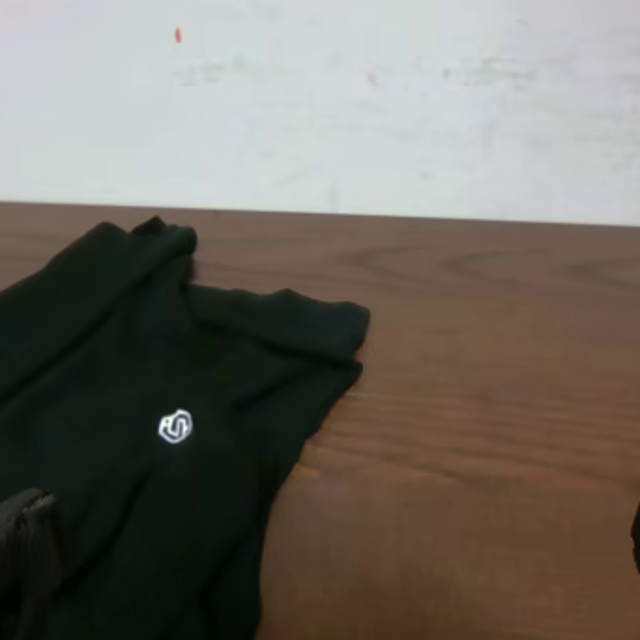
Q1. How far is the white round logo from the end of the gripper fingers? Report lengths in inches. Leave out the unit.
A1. 9.0

